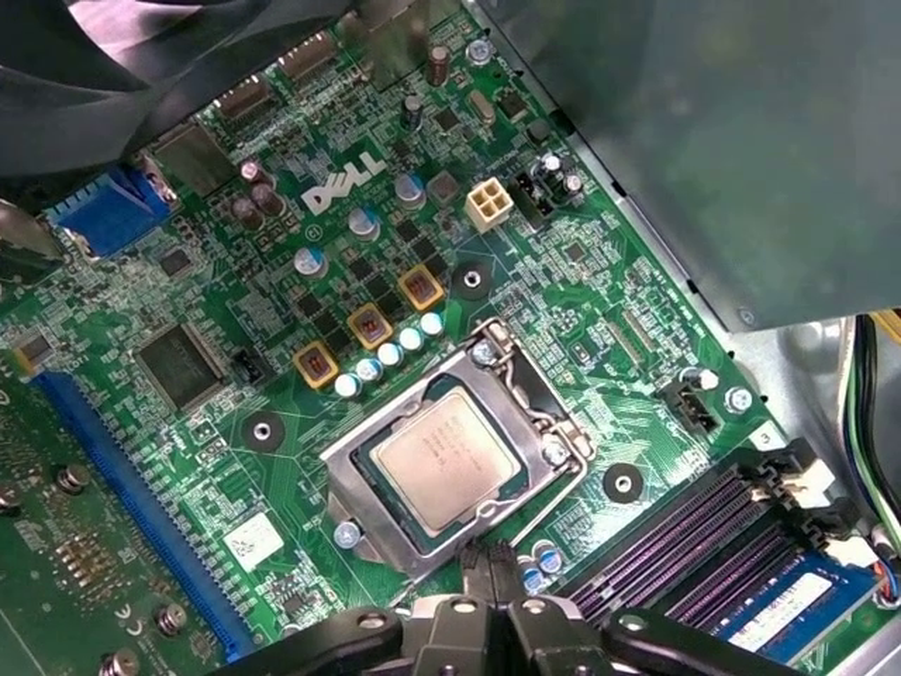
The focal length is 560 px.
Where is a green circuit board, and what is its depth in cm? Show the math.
Location: (583, 295)
Edge pixels: (172, 514), (603, 191)
Size in the image = sqrt((603 - 172)**2 + (514 - 191)**2) = 539 px
Physical size ~ 15.9 cm
Distance from the camera = focal length * physical size / size in the image = 560 * 15.9 / 539 = 16.5 cm
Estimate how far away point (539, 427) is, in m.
0.16
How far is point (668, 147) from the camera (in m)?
0.15
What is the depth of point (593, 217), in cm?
17.1
